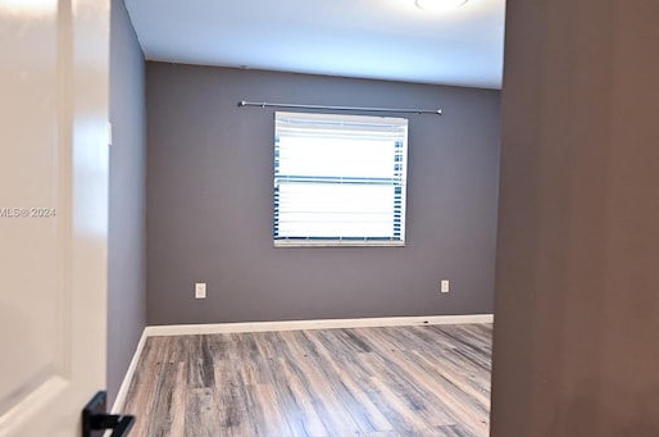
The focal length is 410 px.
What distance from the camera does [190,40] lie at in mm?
2891

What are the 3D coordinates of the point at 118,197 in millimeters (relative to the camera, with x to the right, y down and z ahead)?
(-1195, -116, 2250)

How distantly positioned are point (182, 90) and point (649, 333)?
11.5 feet

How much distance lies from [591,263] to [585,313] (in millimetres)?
96

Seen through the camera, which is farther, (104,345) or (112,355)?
(112,355)

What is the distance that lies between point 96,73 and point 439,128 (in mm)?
3818

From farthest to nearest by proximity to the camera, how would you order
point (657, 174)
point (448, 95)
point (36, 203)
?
point (448, 95), point (657, 174), point (36, 203)

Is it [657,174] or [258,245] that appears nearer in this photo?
[657,174]

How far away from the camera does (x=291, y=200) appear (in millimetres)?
3750

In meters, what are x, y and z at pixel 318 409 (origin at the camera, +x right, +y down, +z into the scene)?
(-0.07, 1.08, 2.34)

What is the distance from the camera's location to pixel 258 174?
144 inches

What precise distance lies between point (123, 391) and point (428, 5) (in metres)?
2.85

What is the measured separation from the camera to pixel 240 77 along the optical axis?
3584 millimetres

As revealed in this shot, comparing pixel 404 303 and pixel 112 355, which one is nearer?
pixel 112 355

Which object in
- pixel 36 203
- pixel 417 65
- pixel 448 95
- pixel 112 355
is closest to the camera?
pixel 36 203

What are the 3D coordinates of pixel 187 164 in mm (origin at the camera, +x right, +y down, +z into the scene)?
(-1240, -470, 3505)

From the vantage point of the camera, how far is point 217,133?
355 centimetres

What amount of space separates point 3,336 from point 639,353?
3.08 ft

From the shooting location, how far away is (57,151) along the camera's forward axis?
545 mm

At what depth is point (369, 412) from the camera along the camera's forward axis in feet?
7.71

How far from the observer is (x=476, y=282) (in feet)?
14.2

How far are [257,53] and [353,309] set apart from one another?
244 cm

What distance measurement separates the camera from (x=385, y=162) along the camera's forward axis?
3.98m
